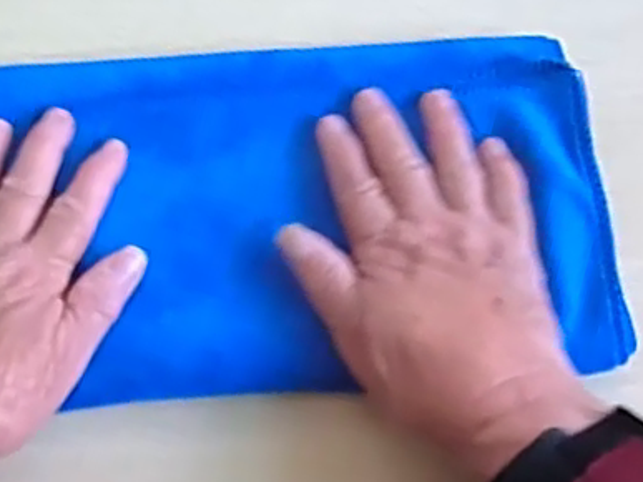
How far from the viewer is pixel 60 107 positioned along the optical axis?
0.445 meters

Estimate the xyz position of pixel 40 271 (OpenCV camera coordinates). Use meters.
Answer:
(-0.115, 0.013, 0.387)

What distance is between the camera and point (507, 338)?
36.2cm

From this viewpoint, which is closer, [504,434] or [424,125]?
[504,434]

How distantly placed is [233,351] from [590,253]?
156 millimetres

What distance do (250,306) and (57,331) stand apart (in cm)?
8.1

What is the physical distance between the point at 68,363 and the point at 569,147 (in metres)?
0.237

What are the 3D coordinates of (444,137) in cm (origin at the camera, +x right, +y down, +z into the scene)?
(5.5, -4.7, 43.3)

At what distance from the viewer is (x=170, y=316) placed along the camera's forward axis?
1.318 ft

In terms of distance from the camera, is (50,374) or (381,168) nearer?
(50,374)

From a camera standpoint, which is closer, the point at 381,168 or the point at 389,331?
the point at 389,331

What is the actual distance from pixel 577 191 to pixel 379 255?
9.7 cm

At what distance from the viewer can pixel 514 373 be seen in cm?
34.8

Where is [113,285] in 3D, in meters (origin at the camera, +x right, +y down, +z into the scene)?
(-0.086, 0.018, 0.394)

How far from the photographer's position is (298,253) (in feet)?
1.285

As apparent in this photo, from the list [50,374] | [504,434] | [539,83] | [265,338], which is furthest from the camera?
[539,83]

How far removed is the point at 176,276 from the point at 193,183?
0.153ft

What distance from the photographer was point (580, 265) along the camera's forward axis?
40.7cm

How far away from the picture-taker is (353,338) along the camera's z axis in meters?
0.374

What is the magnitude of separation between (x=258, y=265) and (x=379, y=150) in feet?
0.240

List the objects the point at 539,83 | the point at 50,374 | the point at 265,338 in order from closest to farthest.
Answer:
1. the point at 50,374
2. the point at 265,338
3. the point at 539,83

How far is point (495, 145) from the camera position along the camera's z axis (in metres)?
0.436

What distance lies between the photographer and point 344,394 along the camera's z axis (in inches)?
15.52
